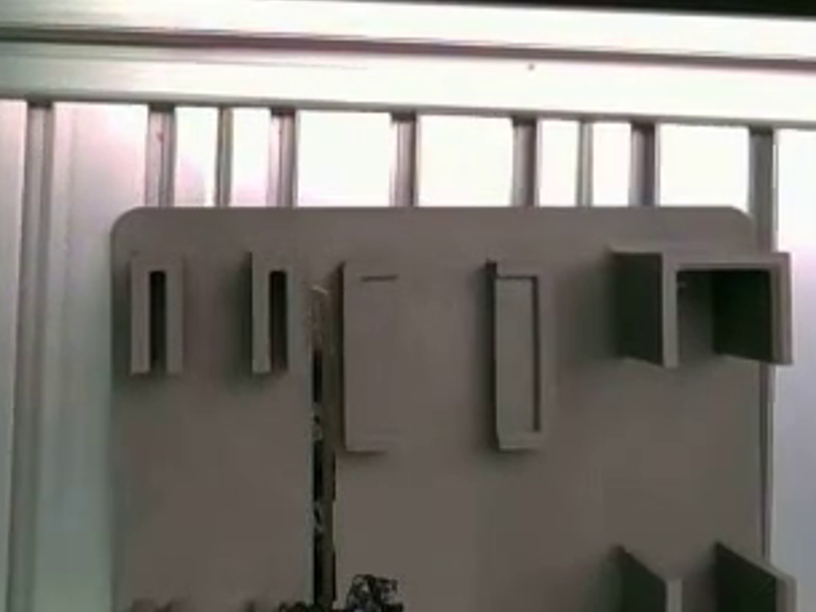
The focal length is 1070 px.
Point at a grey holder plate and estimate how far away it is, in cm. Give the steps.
Position in the image: (548, 390)
Edge pixels: (116, 491), (763, 491)
Size in the image = 763 - 116 = 647 px
Real size: about 20.7 cm
Depth = focal length * real size / size in the image = 1070 * 20.7 / 647 = 34.2 cm
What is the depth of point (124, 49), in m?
0.346
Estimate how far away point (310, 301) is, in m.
0.329
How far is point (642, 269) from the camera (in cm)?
31.8
